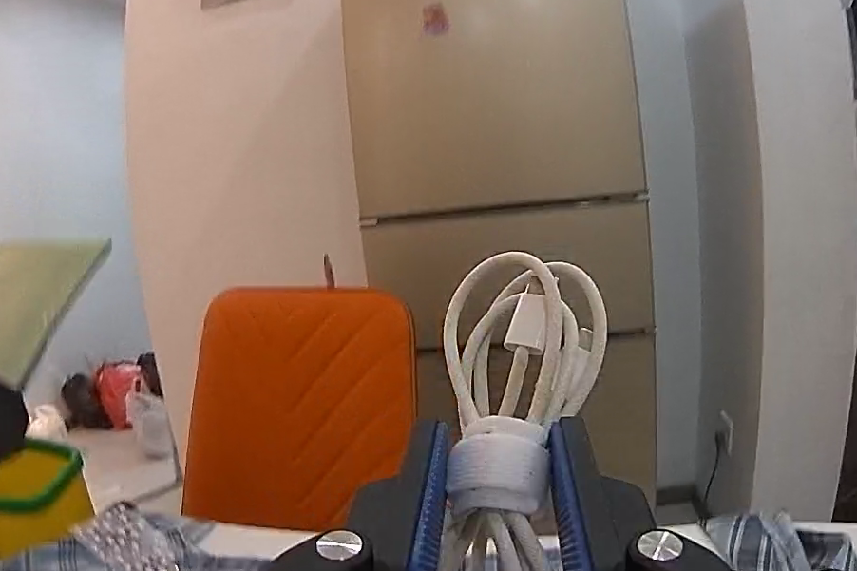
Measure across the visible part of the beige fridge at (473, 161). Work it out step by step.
Actual span ≈ 51.0 cm
Edge pixels: (355, 174), (641, 145)
Apparent span = √((641 − 355)² + (174 − 145)²) = 287 px
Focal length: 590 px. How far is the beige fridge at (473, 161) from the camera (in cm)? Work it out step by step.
Depth = focal length × actual span ÷ apparent span = 590 × 51.0 ÷ 287 = 104.8 cm
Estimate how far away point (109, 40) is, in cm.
271.5
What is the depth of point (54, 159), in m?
2.404
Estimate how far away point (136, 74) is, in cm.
150.4
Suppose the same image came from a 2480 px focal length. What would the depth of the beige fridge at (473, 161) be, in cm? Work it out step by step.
Depth = focal length × actual span ÷ apparent span = 2480 × 51.0 ÷ 287 = 440.7 cm
